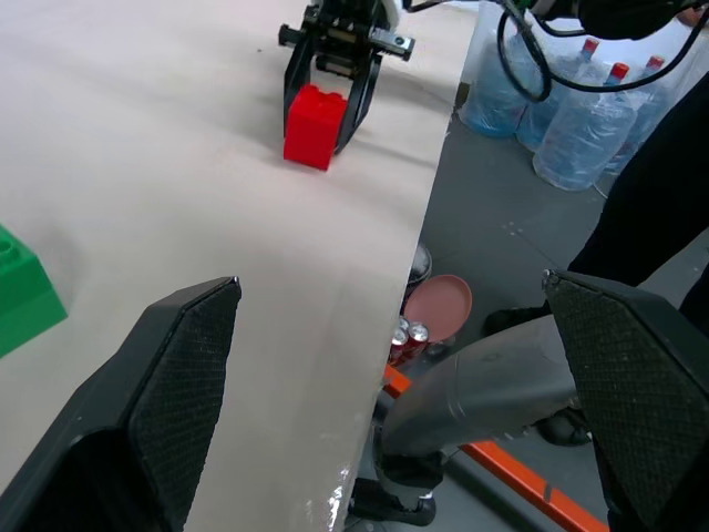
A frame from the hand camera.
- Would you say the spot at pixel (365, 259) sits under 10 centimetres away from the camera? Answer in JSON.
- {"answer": false}
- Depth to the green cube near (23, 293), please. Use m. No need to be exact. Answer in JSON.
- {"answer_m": 0.16}
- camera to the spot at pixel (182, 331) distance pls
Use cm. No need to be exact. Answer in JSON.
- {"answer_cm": 7}
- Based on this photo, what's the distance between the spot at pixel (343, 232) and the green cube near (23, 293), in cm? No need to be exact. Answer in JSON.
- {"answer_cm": 15}
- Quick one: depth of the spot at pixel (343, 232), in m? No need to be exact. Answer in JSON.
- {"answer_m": 0.25}
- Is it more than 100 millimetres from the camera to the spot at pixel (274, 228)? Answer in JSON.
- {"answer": true}
